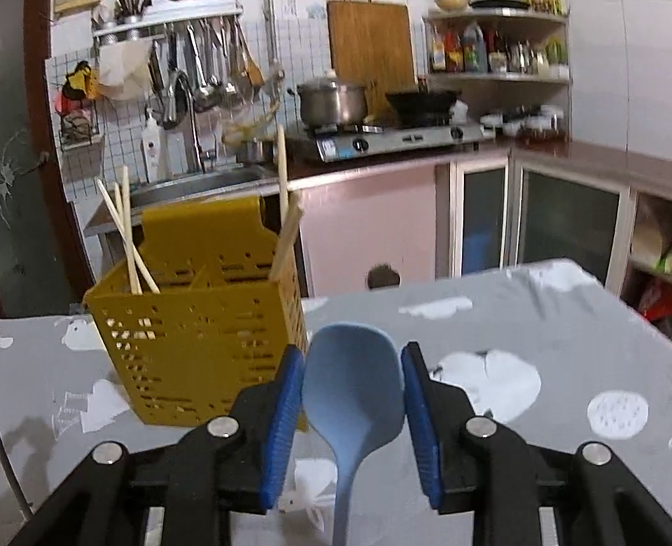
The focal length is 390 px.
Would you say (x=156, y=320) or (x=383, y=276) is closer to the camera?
(x=156, y=320)

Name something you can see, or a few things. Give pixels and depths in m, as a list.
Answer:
- light blue spoon (352,394): 0.114 m

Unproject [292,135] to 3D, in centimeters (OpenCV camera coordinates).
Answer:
(-17.1, -52.8, 144.0)

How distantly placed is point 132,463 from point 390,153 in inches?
51.72

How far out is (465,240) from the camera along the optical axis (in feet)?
4.867

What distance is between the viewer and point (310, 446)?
10.71 inches

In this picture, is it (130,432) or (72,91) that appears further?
(72,91)

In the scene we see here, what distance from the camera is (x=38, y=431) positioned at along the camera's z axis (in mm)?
271

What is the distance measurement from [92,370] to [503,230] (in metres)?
1.566

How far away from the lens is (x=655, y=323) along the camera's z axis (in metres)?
1.107

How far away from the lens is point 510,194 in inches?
58.00

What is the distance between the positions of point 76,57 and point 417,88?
137.6cm

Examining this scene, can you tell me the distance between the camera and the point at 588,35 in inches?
52.22

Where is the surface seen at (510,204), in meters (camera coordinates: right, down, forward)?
(0.720, -0.277, 1.489)

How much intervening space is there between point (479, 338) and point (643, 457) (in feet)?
0.652

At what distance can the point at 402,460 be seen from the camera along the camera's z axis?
0.249m

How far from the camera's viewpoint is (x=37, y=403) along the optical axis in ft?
0.994

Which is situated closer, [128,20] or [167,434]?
[167,434]
